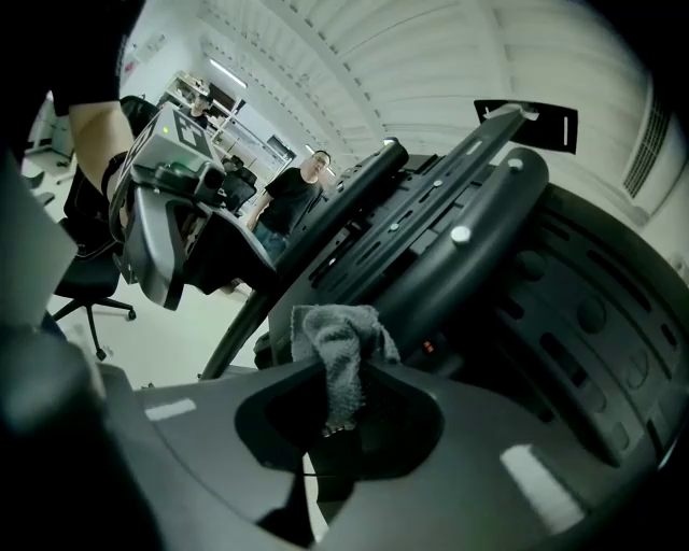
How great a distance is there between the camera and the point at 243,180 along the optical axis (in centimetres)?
203.4

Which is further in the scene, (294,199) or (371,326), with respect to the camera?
(294,199)

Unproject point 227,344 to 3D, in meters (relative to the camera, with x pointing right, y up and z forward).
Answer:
(-0.277, -0.166, 0.317)

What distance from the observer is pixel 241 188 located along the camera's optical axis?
6.731 ft

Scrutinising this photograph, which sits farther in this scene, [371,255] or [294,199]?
[294,199]

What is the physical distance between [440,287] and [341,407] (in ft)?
0.321

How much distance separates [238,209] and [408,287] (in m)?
2.807

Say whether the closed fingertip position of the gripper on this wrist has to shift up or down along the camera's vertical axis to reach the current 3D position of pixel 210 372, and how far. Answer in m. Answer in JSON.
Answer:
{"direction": "down", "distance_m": 0.226}

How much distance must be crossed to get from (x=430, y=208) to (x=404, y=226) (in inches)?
1.57

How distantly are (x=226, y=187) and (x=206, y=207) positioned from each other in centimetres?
280.0

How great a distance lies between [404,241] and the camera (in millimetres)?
186

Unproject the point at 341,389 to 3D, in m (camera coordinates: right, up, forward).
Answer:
(-0.002, -0.068, 0.085)

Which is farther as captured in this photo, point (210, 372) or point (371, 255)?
point (210, 372)

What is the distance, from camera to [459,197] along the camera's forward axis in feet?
0.536

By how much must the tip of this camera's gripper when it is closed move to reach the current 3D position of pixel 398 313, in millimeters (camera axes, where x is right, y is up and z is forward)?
(46, 24, 7)

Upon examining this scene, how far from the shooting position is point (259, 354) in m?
0.842

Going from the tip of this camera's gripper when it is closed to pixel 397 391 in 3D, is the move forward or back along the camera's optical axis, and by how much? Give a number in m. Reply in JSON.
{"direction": "back", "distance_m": 0.043}

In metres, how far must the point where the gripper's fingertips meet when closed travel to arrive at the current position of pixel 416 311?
0.065

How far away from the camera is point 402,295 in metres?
0.117

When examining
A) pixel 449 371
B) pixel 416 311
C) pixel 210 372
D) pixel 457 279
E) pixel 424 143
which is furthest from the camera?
pixel 424 143

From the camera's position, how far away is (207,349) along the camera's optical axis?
1020mm

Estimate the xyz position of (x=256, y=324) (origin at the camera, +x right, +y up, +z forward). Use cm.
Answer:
(-18.4, -10.4, 30.7)

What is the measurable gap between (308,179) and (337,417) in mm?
1639

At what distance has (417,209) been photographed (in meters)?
0.192

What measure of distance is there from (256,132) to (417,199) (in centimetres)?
542.5

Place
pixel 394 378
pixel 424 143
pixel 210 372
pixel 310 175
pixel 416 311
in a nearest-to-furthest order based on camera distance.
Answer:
1. pixel 394 378
2. pixel 416 311
3. pixel 210 372
4. pixel 310 175
5. pixel 424 143

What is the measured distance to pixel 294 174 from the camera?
4.403 ft
